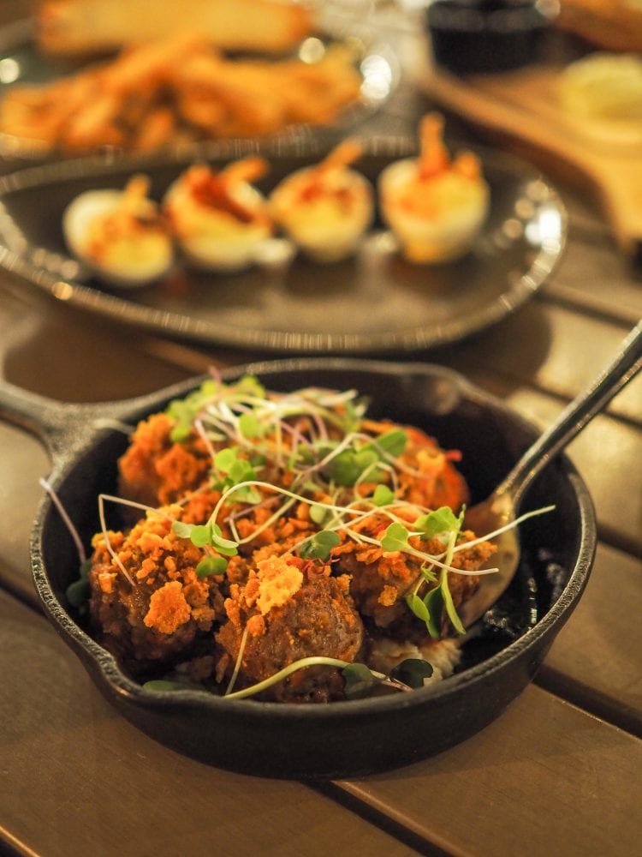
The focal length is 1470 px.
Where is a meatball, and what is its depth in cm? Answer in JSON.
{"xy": [151, 594], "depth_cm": 38.5}
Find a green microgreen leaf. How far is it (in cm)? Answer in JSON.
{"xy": [450, 604], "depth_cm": 38.8}
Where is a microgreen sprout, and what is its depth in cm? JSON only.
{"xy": [350, 674], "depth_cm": 37.3}
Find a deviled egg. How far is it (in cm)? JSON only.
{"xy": [433, 199], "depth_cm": 62.9}
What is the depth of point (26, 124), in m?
0.768
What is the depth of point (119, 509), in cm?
43.6
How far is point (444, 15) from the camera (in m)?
0.824
